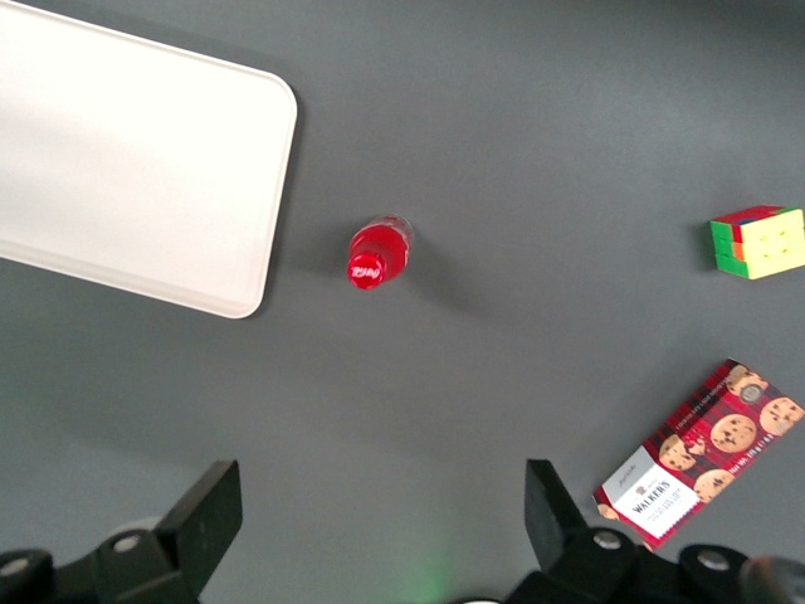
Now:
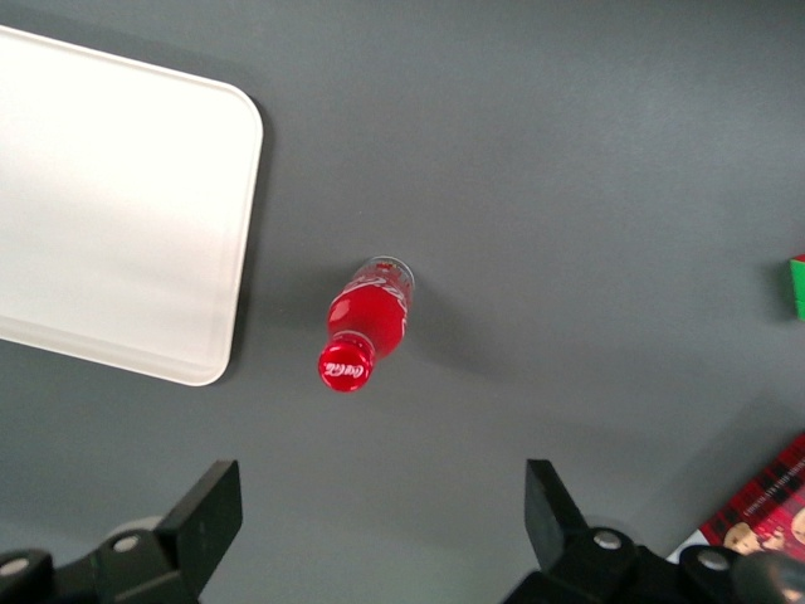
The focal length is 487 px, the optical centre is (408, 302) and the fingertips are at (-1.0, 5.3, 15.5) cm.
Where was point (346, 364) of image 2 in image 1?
[367, 268]
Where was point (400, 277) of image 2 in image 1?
[403, 226]
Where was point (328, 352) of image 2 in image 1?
[354, 260]
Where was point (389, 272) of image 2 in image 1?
[394, 222]
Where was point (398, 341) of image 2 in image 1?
[401, 268]
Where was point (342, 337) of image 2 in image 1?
[364, 251]
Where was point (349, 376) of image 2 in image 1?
[369, 277]
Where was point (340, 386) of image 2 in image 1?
[362, 285]
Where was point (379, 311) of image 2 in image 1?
[389, 241]
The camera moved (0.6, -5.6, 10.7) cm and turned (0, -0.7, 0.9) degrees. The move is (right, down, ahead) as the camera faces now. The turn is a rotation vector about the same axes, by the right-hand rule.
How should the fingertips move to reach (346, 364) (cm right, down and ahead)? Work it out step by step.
Same point in image 1: (367, 268)
Lens distortion: small
Without the rotation = (367, 268) rotated by (0, 0.7, -0.9) degrees = (372, 269)
Disparity in y = 269 - 364 = -95 px
Pixels from centre = 269 - 302 = -33 px
Depth = (focal length * move down - pixels from centre * move ahead) / disparity = (487 * (-5.6) - (-33) * 10.7) / (-95) = (-2727.2 - (-353.1)) / (-95) = -2374.1 / (-95) = 25.0 cm
Right of the camera = (x - centre x) * depth / focal length = (346 - 408) * 25.0 / 487 = -3.2 cm
Down from the camera = (y - centre y) * depth / focal length = (364 - 302) * 25.0 / 487 = 3.2 cm
Offset = (right, down, depth) - fingertips = (-3.2, 3.2, 25.0) - (-1.0, 5.3, 15.5) = (-2.2, -2.1, 9.5) cm
Would the fingertips close on that exact spot? no
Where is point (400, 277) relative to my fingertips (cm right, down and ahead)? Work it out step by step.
Same point in image 1: (403, 226)
Lens distortion: small
Without the rotation = (403, 226) rotated by (0, 0.7, -0.9) degrees = (408, 226)
Disparity in y = 226 - 277 = -51 px
Pixels from centre = 226 - 302 = -76 px
Depth = (focal length * move down - pixels from centre * move ahead) / disparity = (487 * (-5.6) - (-76) * 10.7) / (-51) = (-2727.2 - (-813.2)) / (-51) = -1914 / (-51) = 37.5 cm
Right of the camera = (x - centre x) * depth / focal length = (400 - 408) * 37.5 / 487 = -0.6 cm
Down from the camera = (y - centre y) * depth / focal length = (277 - 302) * 37.5 / 487 = -1.9 cm
Offset = (right, down, depth) - fingertips = (-0.6, -1.9, 37.5) - (-1.0, 5.3, 15.5) = (0.4, -7.2, 22.0) cm
Would the fingertips close on that exact spot? no
